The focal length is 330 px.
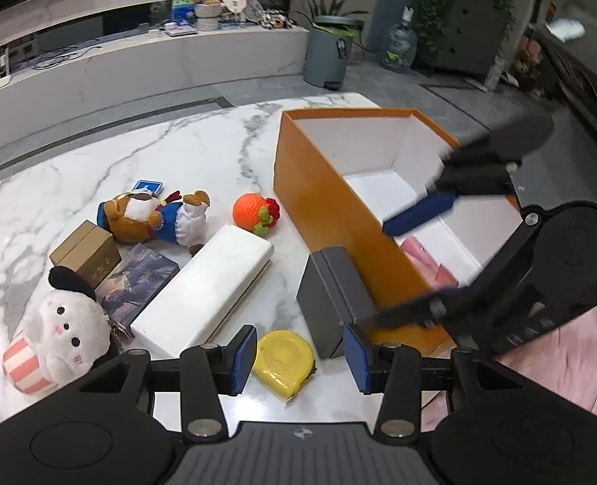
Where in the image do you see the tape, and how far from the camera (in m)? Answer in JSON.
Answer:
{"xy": [286, 362], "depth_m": 0.258}

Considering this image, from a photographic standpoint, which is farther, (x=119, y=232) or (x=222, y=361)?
(x=119, y=232)

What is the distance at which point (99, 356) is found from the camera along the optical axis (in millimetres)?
212

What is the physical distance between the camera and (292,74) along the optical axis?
180.2cm

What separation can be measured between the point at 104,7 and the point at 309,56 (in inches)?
46.00

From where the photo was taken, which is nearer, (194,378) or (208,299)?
(194,378)

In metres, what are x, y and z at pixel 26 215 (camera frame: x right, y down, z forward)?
(-0.370, -0.043, 0.339)

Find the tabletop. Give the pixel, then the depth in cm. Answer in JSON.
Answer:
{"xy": [222, 136], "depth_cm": 50.4}

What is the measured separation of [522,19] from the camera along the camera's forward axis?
2.495 m

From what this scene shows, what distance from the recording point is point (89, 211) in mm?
360

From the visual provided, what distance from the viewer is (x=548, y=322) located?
11.5 centimetres

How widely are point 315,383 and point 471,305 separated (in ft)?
0.575

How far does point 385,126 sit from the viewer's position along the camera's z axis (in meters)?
0.429

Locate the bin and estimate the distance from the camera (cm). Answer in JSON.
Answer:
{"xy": [323, 197], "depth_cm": 30.7}

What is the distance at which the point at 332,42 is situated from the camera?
1.536 meters

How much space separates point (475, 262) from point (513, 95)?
3729mm

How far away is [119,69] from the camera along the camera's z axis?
48.58 inches

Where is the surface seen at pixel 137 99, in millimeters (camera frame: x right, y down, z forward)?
(-794, -718, 1403)

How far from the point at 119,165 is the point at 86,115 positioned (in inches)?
49.21
